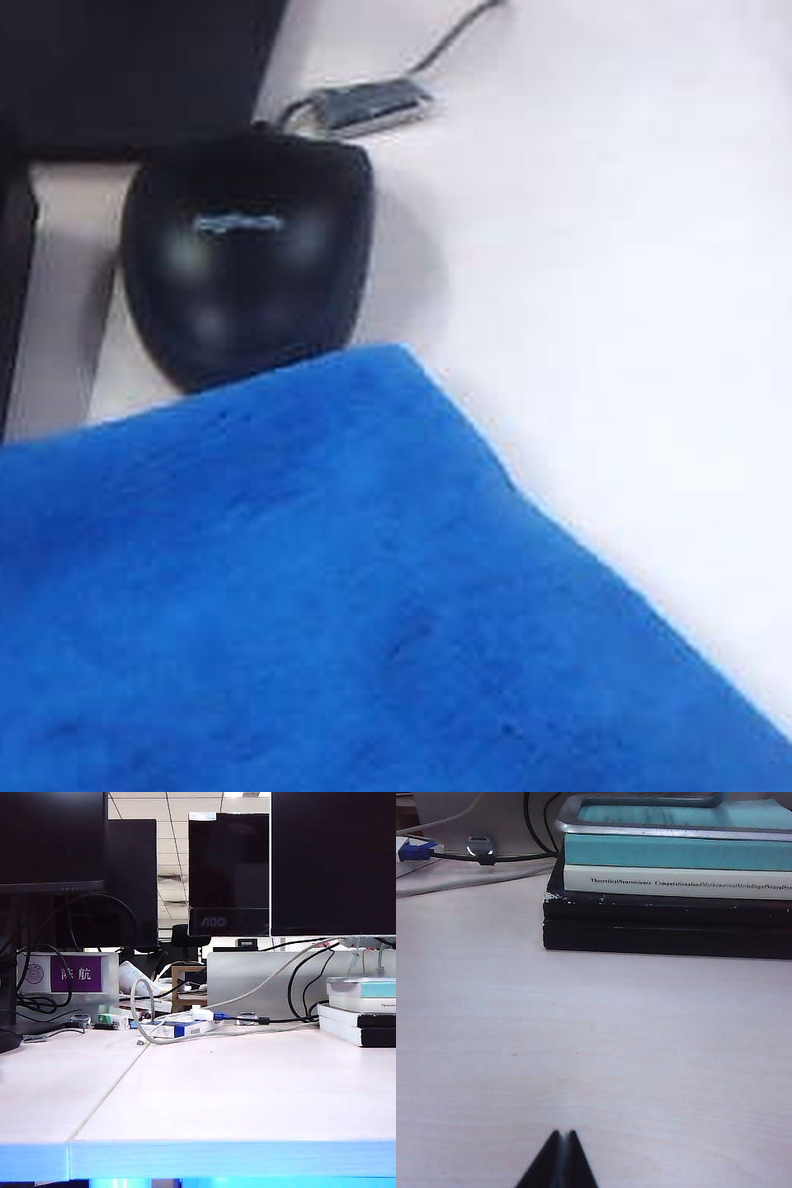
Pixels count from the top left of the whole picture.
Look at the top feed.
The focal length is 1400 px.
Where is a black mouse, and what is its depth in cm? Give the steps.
Location: (242, 249)
Endpoints: (124, 287), (371, 222)
Size in pixels = sqrt((371 - 124)**2 + (287 - 222)**2) = 255 px
True size ~ 6.0 cm
Distance from the camera = focal length * true size / size in pixels = 1400 * 6.0 / 255 = 32.9 cm
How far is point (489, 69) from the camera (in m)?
0.460
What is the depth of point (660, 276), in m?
0.366
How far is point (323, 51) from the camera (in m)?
0.470
